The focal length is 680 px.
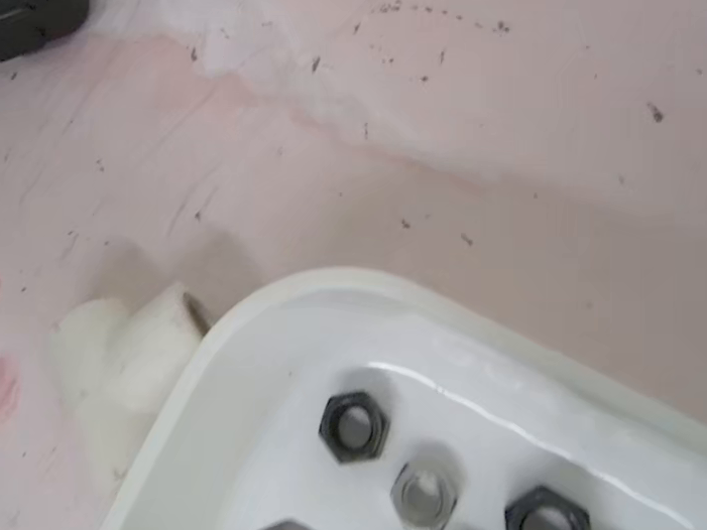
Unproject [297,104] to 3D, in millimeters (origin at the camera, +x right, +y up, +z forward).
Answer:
(-25, 63, 280)

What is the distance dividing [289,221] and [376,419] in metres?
0.080

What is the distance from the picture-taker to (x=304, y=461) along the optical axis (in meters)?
0.241

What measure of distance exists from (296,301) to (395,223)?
7.6 centimetres

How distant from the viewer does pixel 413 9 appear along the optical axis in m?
0.281

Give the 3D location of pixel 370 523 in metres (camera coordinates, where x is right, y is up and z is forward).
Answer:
(0.004, -0.079, 0.233)

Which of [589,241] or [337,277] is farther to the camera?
[589,241]

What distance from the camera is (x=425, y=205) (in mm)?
258

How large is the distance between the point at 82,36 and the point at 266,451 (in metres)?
0.206

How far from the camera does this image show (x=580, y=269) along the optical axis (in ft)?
0.795

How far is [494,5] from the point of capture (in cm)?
27.5

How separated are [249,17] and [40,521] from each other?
0.213m

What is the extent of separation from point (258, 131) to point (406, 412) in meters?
0.122

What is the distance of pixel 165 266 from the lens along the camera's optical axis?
27.2 centimetres

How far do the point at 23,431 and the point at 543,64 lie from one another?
9.66 inches

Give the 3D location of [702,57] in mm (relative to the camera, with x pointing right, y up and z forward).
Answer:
(123, 70, 254)

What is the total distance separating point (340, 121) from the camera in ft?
0.898

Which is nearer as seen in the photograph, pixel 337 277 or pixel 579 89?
pixel 337 277

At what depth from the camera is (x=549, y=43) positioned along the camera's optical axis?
0.266 metres

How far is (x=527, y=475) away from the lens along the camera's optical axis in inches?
8.96
